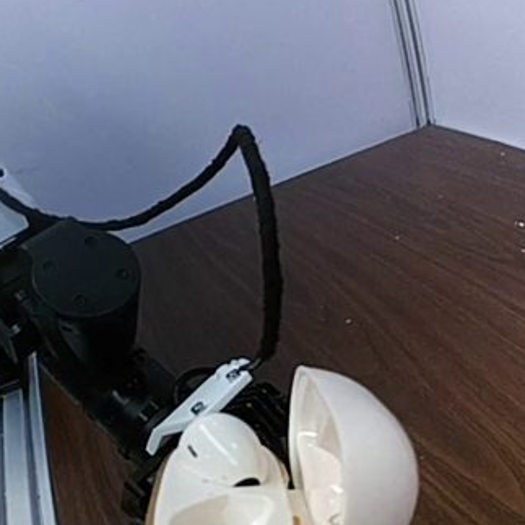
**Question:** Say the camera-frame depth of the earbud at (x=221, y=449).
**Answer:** about 0.092 m

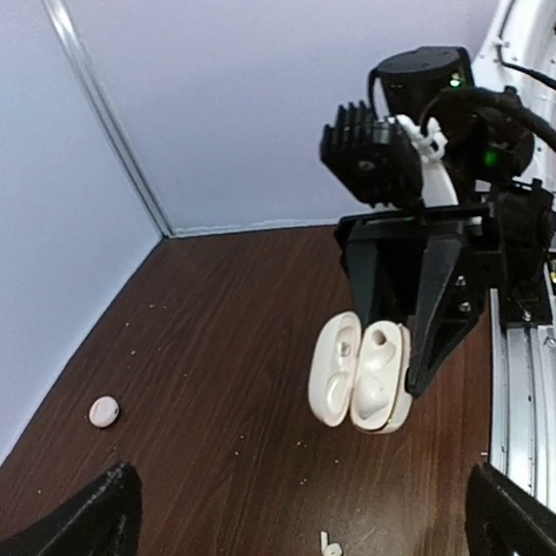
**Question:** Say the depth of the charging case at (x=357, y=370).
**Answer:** about 0.181 m

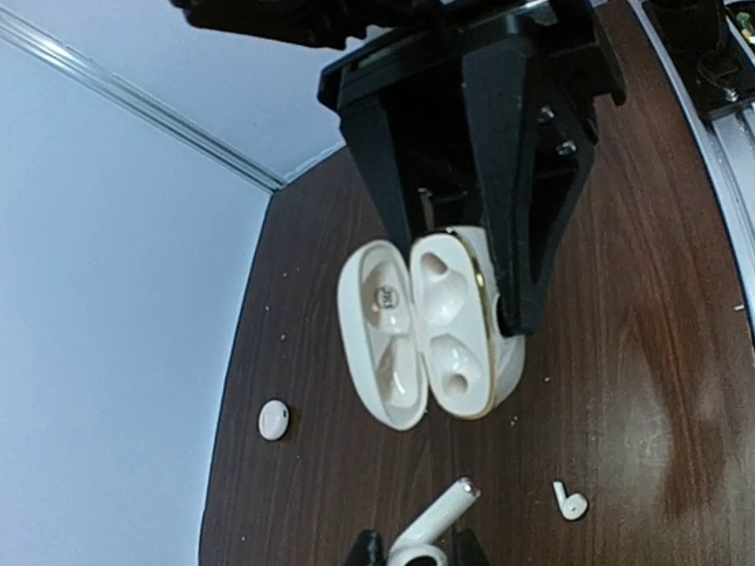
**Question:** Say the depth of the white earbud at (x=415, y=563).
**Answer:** about 0.087 m

